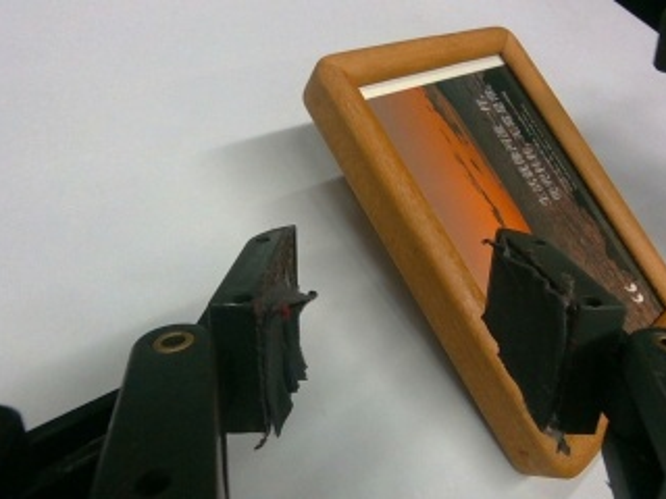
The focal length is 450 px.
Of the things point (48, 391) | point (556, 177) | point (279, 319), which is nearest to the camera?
point (279, 319)

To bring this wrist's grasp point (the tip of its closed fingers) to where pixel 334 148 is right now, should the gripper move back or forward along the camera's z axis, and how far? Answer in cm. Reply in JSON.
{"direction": "forward", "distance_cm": 5.8}

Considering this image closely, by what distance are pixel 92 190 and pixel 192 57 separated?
103mm

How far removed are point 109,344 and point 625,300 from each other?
0.205m

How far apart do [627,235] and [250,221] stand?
0.172 m

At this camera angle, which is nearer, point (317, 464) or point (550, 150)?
point (317, 464)

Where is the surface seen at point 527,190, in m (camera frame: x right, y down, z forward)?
(0.084, -0.026, 0.191)

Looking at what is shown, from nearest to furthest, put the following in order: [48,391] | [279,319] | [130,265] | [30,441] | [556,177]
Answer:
[30,441]
[279,319]
[48,391]
[130,265]
[556,177]

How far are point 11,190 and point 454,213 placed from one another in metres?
0.169

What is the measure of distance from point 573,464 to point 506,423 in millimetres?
24

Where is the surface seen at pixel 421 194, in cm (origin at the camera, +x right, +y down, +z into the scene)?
(3.2, -2.0, 16.2)

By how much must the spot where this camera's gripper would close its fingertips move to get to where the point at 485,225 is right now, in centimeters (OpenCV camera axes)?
(4.5, -1.7, 6.1)

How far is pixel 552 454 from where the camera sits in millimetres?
144

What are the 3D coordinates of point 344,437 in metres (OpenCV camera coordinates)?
(0.004, 0.064, 0.153)

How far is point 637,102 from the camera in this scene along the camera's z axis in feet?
1.132

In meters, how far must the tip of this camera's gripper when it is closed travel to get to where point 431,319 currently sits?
0.057

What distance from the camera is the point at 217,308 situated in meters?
0.074

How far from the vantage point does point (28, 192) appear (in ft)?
0.585

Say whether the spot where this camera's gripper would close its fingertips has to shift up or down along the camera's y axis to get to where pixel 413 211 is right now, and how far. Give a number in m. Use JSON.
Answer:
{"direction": "up", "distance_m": 0.021}

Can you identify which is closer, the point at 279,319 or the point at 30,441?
the point at 30,441

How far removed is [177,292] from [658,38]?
210 millimetres

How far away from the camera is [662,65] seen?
0.173m

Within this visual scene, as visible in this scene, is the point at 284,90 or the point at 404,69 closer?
the point at 404,69

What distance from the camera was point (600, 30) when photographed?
0.408 m

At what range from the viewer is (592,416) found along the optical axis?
76 millimetres

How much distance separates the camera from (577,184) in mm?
205

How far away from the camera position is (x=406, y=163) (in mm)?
169
